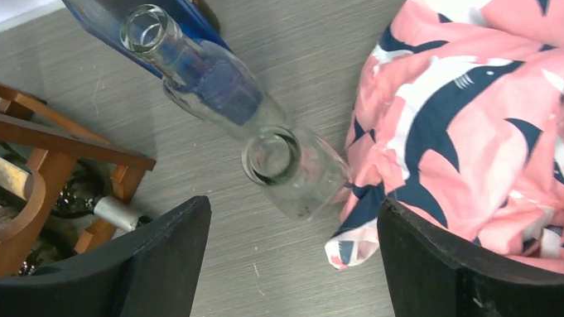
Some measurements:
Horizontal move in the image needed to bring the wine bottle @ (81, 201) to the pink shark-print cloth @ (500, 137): right.
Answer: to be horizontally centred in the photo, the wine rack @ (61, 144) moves right.
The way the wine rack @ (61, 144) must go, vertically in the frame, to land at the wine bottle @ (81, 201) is down.
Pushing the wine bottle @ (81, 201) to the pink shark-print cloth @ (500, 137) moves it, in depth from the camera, closer
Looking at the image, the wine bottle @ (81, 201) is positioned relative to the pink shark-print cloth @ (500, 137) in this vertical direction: down.
